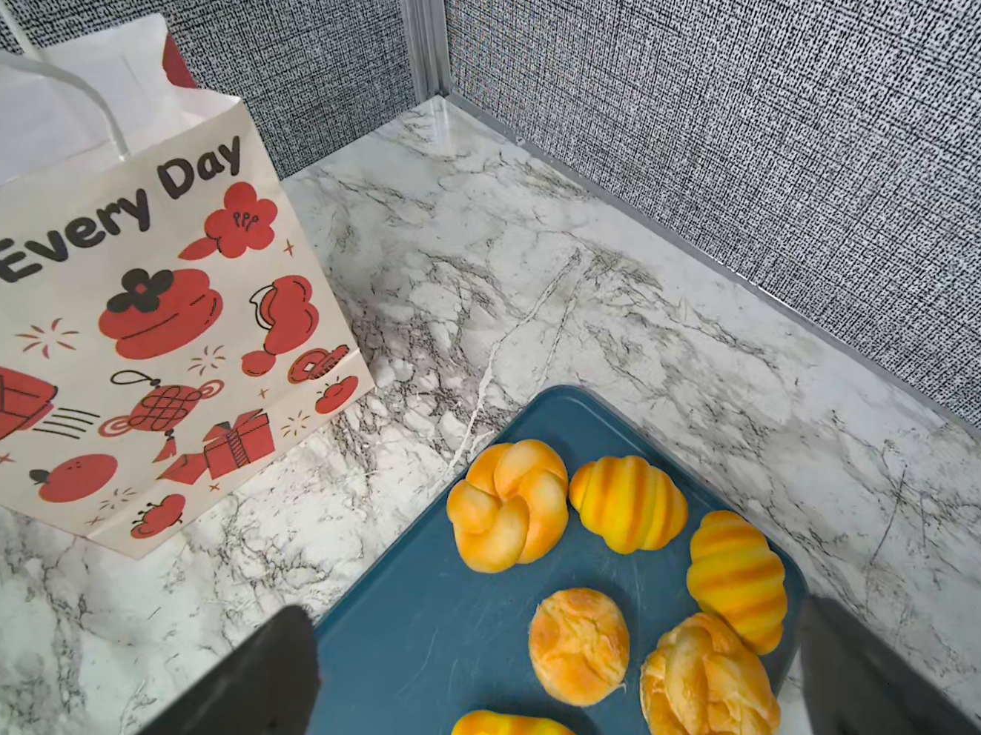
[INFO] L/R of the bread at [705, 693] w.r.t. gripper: right
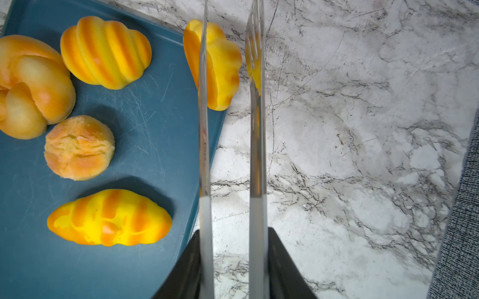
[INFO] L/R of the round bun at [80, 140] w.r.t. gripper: left
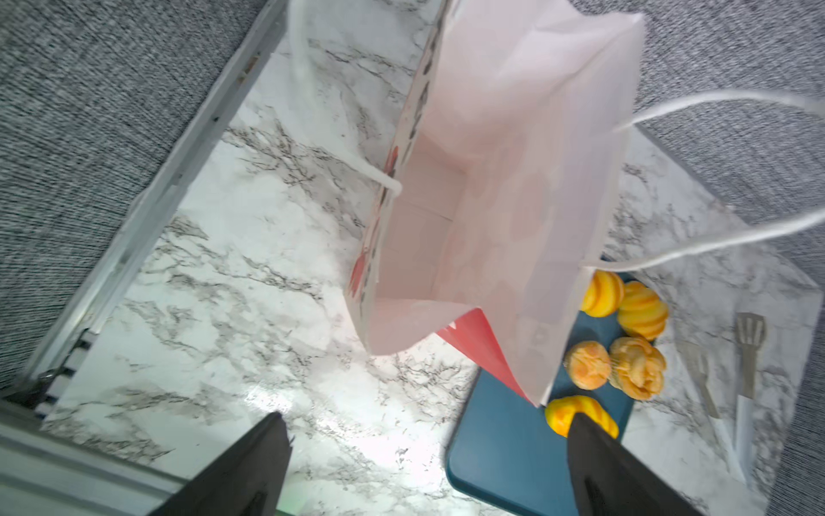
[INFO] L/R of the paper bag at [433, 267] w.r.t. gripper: right
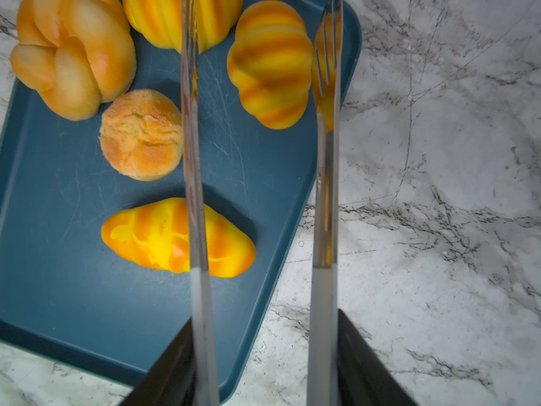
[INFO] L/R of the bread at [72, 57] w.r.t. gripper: left
